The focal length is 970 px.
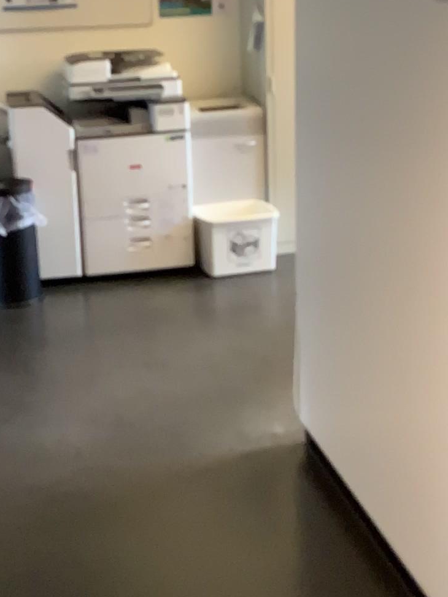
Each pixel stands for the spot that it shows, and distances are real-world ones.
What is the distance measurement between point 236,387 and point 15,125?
1.90m

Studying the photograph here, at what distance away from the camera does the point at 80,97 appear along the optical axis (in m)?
4.76

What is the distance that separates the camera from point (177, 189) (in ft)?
16.2

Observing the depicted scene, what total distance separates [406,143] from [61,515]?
1506 mm

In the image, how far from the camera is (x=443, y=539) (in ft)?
7.56

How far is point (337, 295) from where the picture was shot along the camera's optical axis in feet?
9.39

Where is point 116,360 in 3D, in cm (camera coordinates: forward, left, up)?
(400, 44, -25)

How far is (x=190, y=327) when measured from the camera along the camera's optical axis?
432cm

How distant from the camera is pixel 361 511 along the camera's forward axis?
9.51ft

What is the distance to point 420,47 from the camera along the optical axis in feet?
6.98

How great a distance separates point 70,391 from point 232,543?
117cm

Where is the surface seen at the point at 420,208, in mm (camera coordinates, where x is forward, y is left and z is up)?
(2229, -444, 206)

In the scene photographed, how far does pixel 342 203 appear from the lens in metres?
2.74

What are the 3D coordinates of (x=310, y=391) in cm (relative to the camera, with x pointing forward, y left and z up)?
(323, -28, -30)

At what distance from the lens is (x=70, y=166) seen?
15.7ft
